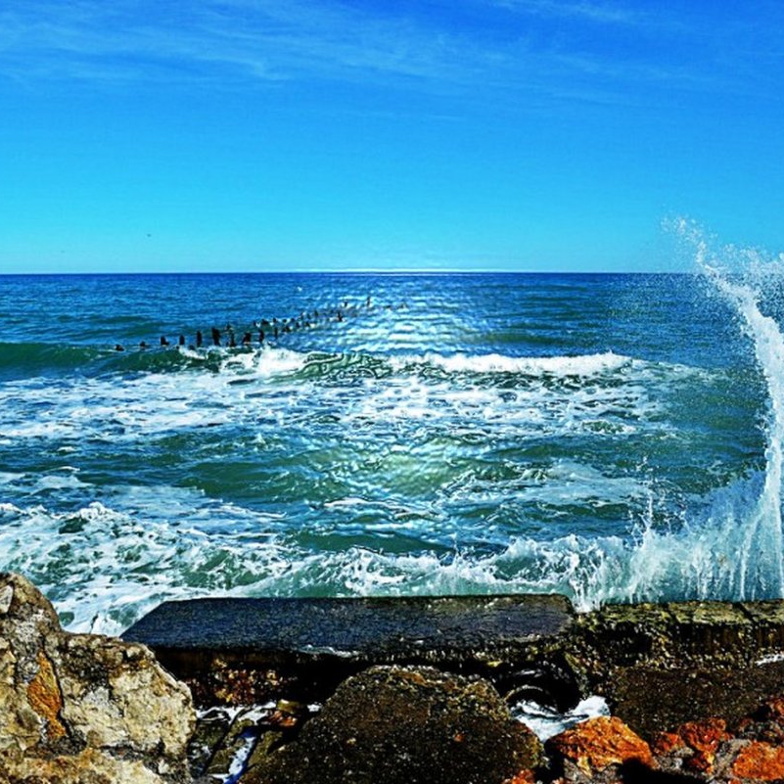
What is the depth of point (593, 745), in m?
2.475
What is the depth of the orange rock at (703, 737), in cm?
249.8
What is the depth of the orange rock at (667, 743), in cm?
248.4
